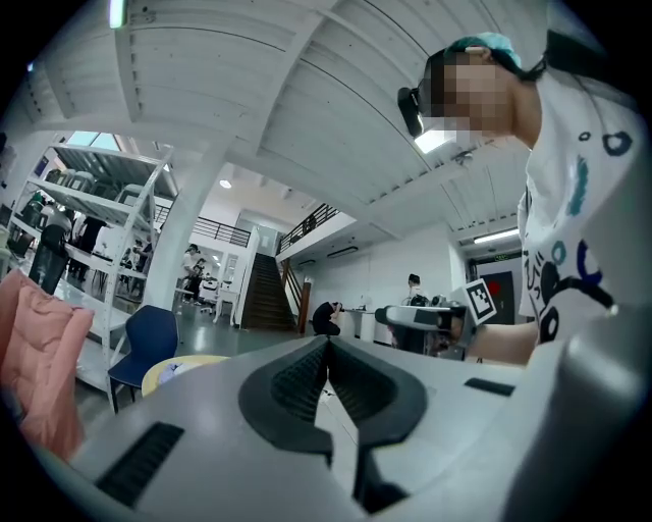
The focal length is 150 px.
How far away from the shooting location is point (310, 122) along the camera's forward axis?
1.382 meters

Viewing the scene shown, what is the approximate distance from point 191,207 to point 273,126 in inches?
51.47

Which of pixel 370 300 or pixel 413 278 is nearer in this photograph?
pixel 413 278

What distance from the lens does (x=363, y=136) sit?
1.465 meters

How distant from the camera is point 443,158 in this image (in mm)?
1433

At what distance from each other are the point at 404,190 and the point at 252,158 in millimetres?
2183

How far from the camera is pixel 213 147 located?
133.1cm

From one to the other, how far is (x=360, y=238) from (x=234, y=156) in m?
3.265

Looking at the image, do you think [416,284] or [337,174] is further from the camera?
[416,284]

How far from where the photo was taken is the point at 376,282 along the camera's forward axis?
3595mm

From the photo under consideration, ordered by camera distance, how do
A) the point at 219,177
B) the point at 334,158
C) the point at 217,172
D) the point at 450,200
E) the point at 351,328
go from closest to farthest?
1. the point at 217,172
2. the point at 334,158
3. the point at 450,200
4. the point at 351,328
5. the point at 219,177

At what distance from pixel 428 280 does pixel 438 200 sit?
1.494 meters

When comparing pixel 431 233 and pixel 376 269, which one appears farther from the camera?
pixel 376 269

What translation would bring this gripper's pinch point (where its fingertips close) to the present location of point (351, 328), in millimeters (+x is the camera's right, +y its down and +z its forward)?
(644, 1678, 3449)

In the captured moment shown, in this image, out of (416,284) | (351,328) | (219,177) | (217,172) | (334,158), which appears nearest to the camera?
(217,172)

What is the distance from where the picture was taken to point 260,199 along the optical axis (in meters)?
7.185

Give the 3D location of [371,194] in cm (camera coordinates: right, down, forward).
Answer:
(77.1, -109.4, 241.1)

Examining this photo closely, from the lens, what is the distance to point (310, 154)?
1.818 meters

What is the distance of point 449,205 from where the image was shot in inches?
87.21

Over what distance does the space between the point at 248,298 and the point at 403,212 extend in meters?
3.701

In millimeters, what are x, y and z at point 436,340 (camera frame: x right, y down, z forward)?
(180, 132, 199)

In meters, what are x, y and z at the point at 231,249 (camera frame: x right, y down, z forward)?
(-4.283, -0.441, 6.347)

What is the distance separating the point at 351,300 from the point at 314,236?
209.7cm

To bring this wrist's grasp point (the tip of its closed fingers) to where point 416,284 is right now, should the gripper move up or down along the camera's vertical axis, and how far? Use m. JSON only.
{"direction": "down", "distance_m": 0.461}

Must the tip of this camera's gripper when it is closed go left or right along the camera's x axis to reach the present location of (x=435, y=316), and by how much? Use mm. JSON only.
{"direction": "right", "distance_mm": 152}

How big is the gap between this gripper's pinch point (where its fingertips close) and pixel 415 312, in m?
0.155

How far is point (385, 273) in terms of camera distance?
345.4 cm
